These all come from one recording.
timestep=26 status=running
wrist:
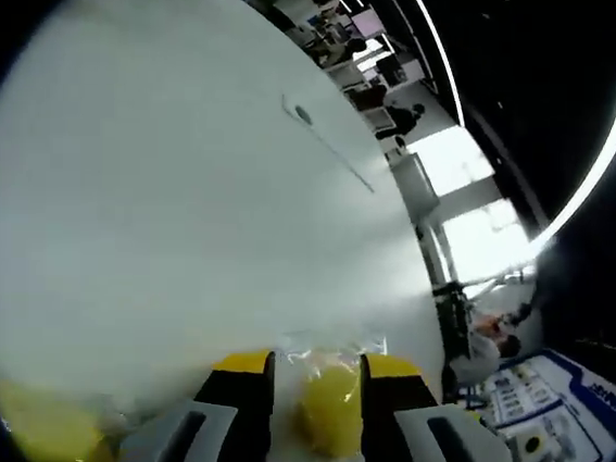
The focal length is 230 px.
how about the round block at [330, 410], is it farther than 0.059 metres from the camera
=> Yep.
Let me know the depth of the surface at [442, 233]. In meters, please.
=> Roughly 4.087 metres.
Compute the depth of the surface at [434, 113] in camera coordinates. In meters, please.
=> Roughly 4.520 metres.
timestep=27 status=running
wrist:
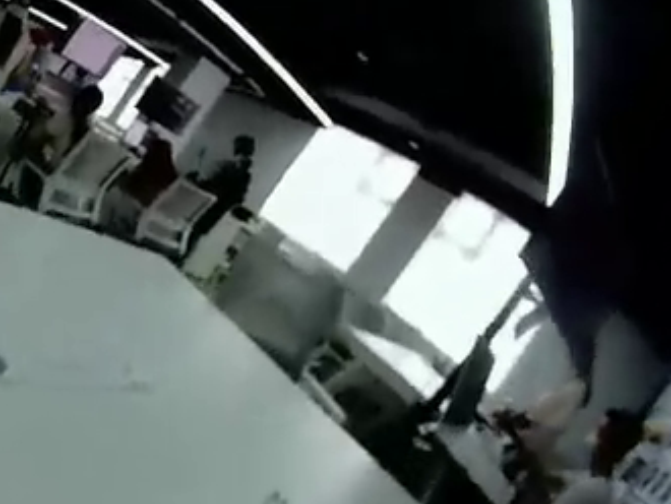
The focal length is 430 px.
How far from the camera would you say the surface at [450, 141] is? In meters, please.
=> Roughly 4.536 metres.
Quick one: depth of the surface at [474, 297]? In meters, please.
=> Roughly 4.581 metres.
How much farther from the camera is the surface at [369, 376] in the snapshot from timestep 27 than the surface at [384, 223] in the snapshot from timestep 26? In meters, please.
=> 1.796 metres.
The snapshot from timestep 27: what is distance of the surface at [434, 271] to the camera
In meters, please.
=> Roughly 4.828 metres.
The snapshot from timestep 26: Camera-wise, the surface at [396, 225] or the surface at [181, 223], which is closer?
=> The surface at [181, 223].
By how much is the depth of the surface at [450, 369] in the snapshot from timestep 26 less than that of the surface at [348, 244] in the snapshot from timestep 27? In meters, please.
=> 4.685 metres.
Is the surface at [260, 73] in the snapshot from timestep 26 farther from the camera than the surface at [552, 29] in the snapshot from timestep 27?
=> Nope.
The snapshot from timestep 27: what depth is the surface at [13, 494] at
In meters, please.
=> Roughly 0.226 metres.
